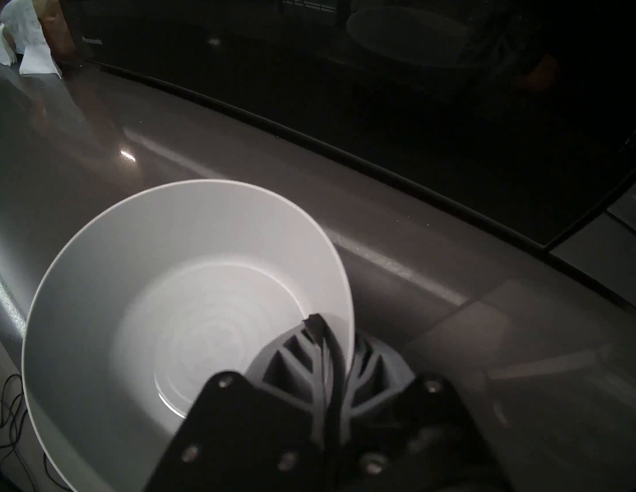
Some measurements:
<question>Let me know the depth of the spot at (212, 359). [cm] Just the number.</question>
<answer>12.3</answer>
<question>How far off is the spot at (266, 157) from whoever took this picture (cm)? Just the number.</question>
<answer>18.1</answer>
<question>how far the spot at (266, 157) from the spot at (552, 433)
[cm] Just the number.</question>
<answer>22.2</answer>
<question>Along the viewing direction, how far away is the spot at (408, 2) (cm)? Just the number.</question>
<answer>8.9</answer>
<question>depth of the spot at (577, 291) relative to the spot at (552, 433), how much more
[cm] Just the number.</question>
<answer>3.6</answer>
